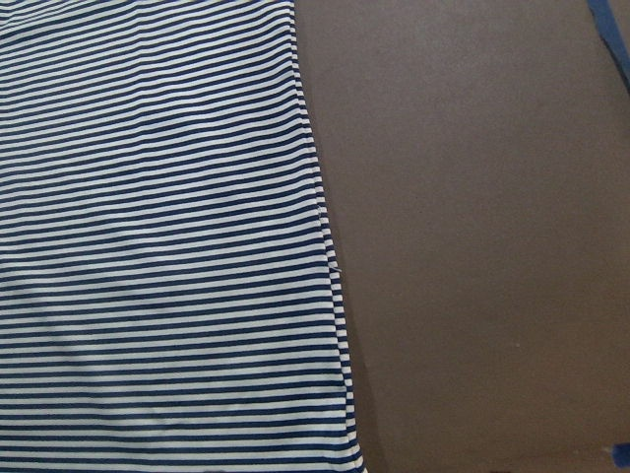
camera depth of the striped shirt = 0.269 m.
